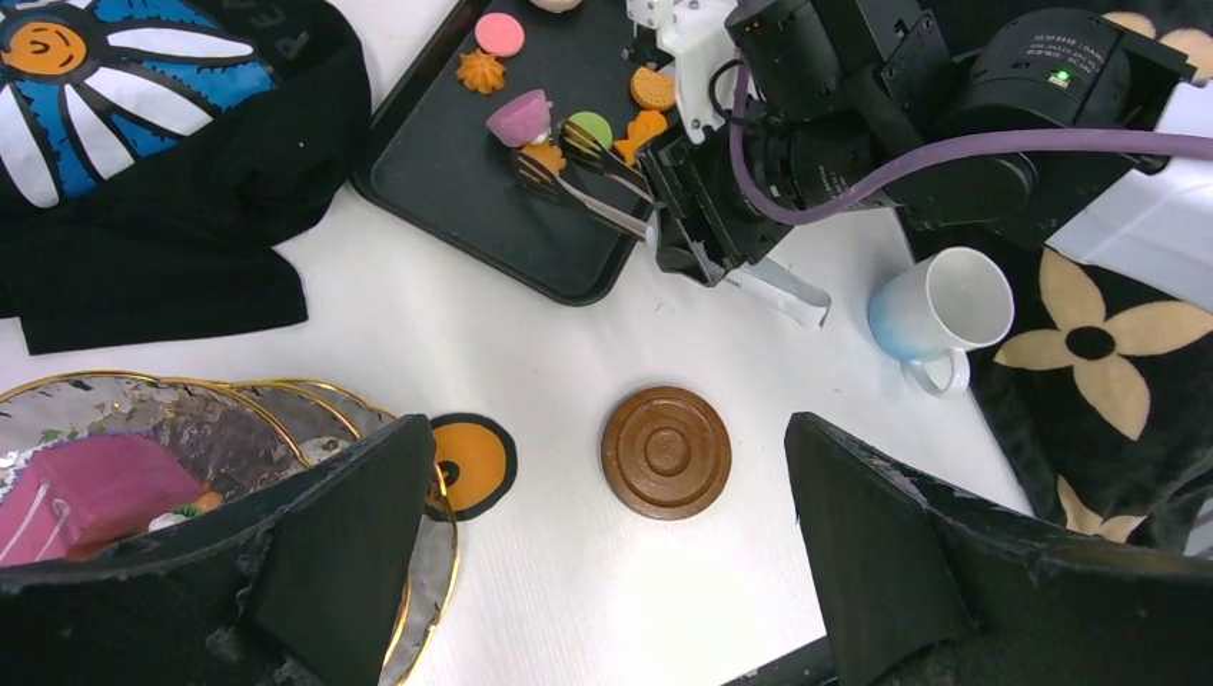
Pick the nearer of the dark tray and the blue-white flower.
The blue-white flower
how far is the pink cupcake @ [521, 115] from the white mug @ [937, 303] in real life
About 0.400 m
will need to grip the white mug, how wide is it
About 0.114 m
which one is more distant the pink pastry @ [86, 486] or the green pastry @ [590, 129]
The green pastry
